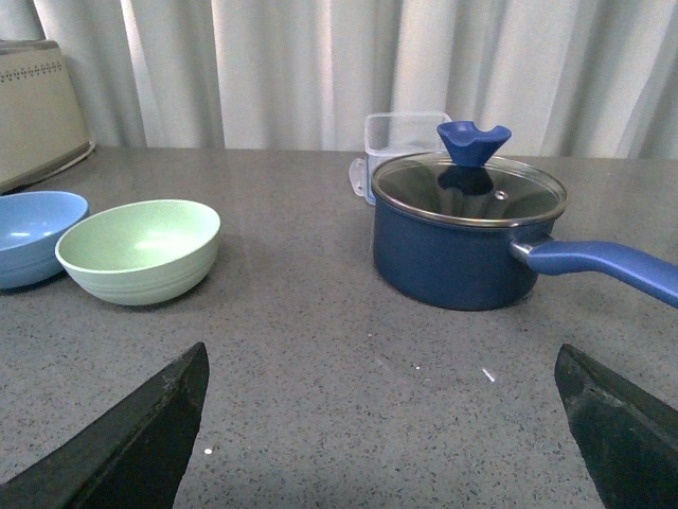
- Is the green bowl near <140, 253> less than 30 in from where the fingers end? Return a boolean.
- true
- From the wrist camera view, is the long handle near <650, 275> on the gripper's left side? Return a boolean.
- false
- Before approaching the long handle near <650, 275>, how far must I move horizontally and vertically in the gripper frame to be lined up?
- You'd move 17.4 cm to the right and 6.1 cm down.
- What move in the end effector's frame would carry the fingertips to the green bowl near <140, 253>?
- Measured from the fingertips in the gripper's frame, the green bowl near <140, 253> lies 21.3 cm to the left, 14.1 cm down and 29.9 cm forward.
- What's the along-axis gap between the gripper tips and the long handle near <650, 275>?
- 13.3 cm from the fingertips.
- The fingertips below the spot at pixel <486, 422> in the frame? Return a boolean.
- False.
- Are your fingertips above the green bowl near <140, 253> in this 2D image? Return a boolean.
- False.
